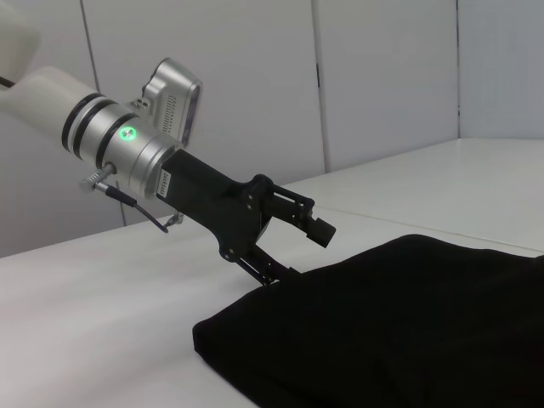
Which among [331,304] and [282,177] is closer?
[331,304]

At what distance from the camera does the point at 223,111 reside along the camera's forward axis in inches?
36.83

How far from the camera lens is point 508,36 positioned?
108.2cm

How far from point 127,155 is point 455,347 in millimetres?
281

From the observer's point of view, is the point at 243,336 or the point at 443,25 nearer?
the point at 243,336

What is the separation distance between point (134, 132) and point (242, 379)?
0.679 feet

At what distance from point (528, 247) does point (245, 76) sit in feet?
1.934

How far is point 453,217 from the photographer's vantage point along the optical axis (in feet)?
2.152

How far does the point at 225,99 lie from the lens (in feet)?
3.061

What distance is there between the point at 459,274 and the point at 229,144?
1.873 feet

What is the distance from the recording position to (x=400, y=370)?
342 millimetres

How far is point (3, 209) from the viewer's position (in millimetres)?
808

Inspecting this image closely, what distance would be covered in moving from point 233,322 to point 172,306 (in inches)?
3.35

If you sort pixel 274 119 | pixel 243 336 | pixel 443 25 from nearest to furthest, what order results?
1. pixel 243 336
2. pixel 274 119
3. pixel 443 25

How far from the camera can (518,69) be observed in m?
1.084

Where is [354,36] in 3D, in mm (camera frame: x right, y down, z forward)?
(155, -338, 1036)

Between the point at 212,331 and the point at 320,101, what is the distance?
69.5 cm

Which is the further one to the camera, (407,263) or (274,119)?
(274,119)

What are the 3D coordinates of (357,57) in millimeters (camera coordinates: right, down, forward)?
(162, -301, 1049)

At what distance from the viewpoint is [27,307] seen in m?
0.534

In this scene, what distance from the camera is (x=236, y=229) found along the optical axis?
418 millimetres

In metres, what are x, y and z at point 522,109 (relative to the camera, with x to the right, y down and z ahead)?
(0.518, -0.204, 1.099)

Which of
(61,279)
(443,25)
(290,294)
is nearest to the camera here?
(290,294)
